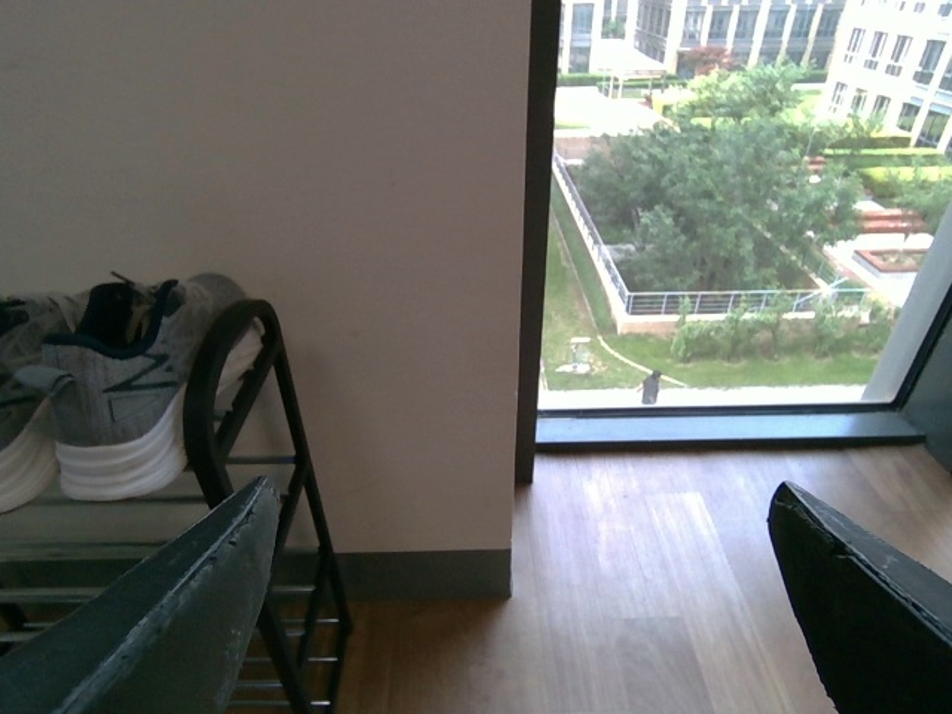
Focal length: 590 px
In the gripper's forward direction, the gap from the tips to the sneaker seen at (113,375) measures 9 in.
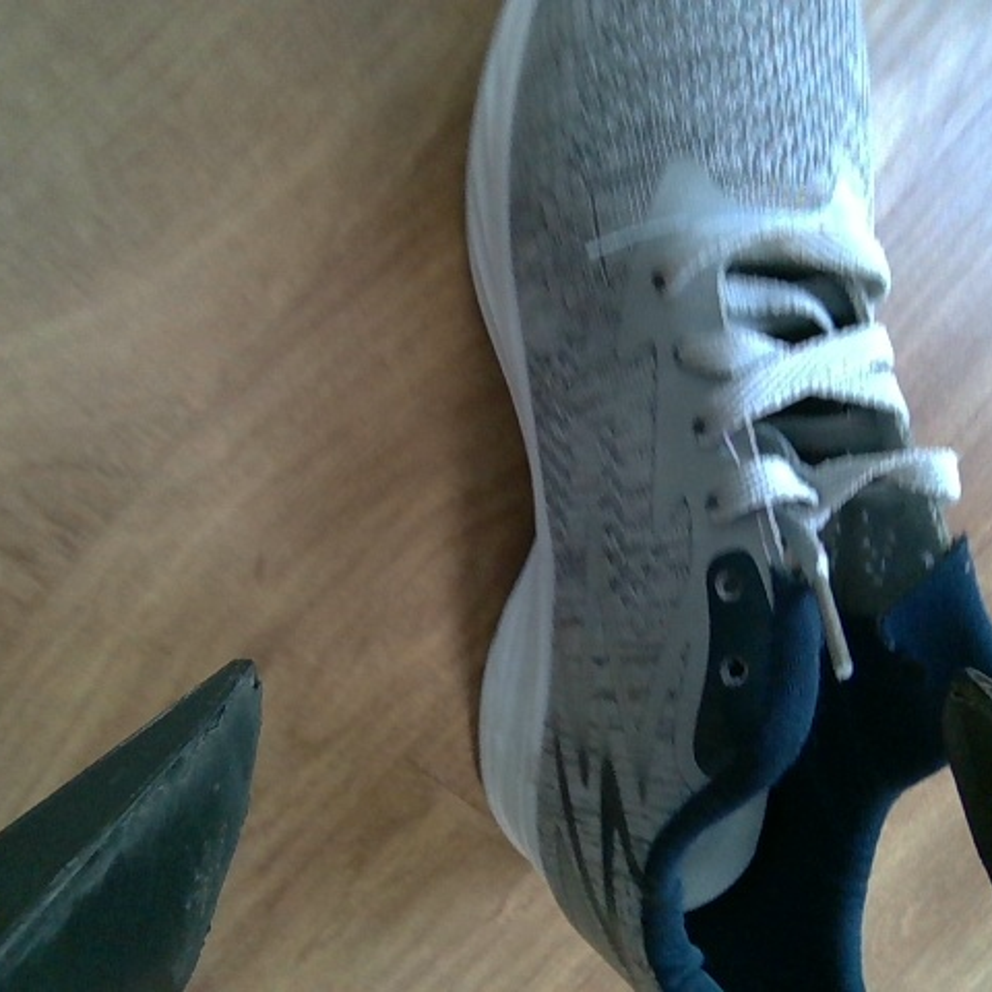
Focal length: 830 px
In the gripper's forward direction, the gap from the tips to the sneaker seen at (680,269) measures 3 in.
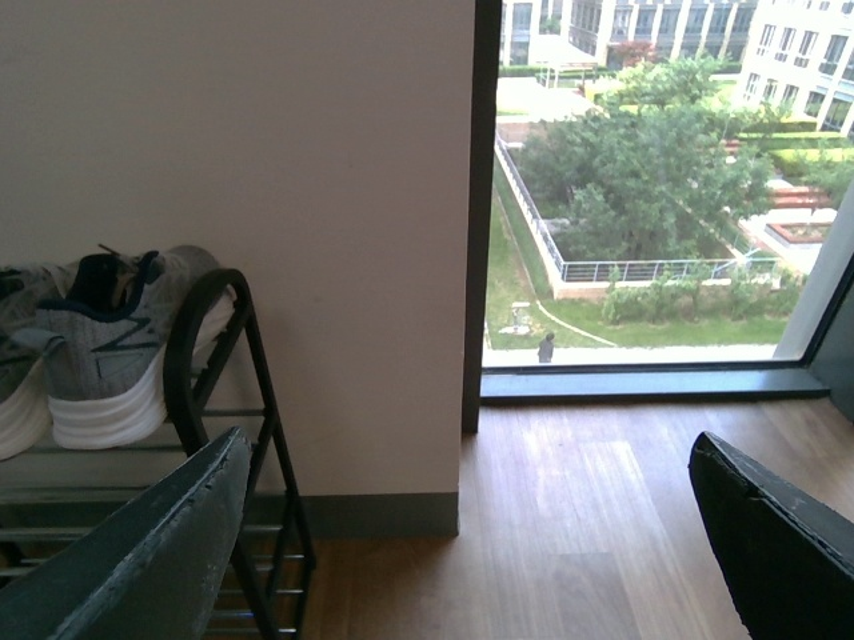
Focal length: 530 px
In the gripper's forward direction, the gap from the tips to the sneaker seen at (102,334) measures 9 in.
